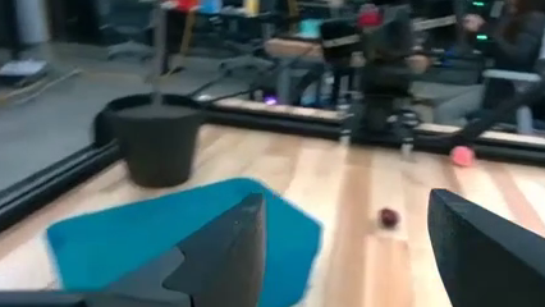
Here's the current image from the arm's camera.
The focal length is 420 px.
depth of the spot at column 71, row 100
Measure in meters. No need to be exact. 3.77 m.
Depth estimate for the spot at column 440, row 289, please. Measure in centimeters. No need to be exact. 39 cm.
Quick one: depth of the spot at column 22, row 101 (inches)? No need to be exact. 143 in.
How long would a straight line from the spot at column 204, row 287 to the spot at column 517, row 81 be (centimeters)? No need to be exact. 240 cm.
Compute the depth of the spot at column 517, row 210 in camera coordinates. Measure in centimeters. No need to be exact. 54 cm.
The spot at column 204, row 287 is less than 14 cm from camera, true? Yep.
